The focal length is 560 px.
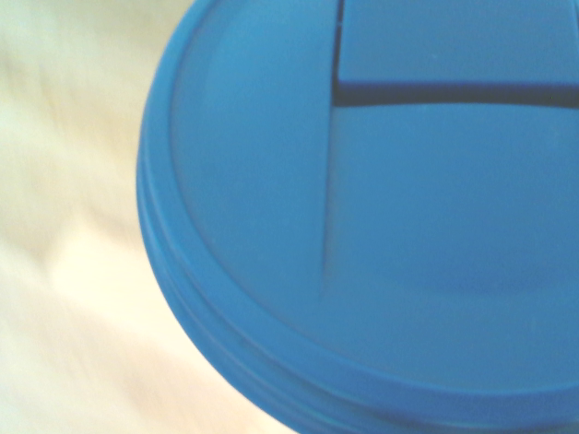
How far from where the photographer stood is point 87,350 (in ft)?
1.33

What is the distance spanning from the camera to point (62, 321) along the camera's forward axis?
0.41 metres

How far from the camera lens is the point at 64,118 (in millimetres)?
475

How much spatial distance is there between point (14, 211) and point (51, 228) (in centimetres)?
3.6

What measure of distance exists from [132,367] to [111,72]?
0.25 metres

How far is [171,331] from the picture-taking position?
406mm

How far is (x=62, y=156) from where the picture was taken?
0.46m

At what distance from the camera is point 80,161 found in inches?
18.17

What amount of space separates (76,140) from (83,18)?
12.0 cm

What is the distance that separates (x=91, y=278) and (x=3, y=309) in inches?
2.65

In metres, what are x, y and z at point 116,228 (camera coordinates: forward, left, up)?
(0.440, 0.136, -0.009)

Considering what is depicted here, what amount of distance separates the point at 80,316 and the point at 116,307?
27 millimetres

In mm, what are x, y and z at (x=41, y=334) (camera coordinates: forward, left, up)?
(412, 180, -85)

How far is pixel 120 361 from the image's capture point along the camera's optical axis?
40.2 cm

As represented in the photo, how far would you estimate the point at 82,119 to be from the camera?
1.557ft

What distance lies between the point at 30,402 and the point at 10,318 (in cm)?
6.4

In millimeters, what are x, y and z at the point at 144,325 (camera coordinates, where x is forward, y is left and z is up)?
(411, 106, -80)

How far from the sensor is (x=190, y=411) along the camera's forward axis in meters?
0.39
